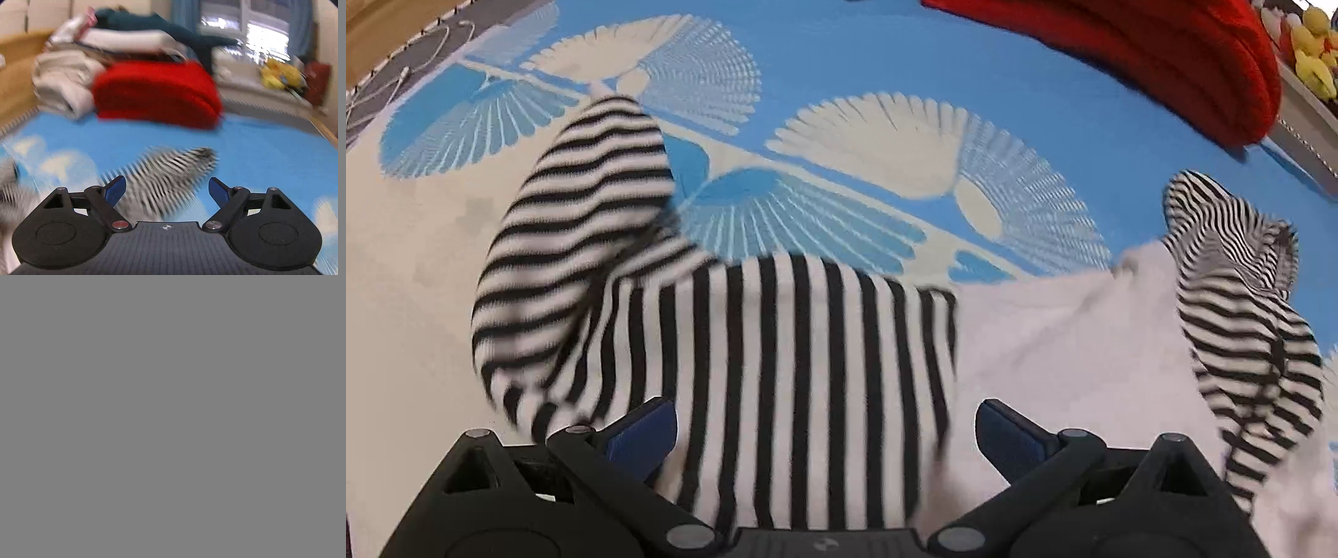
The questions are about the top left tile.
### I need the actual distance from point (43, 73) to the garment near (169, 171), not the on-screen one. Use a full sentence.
Going straight from point (43, 73) to the garment near (169, 171) covers 109.4 cm.

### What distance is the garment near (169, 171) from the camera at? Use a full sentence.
The distance between the lens and the garment near (169, 171) is 43.7 cm.

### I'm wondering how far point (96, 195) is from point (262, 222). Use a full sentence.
The Euclidean distance from point (262, 222) to point (96, 195) measures 8.6 cm.

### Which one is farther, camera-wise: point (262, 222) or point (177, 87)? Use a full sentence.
Of point (262, 222) and point (177, 87), the one farther from the camera is point (177, 87).

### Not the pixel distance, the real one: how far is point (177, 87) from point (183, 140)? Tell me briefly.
Straight-line distance, point (177, 87) to point (183, 140): 21.4 cm.

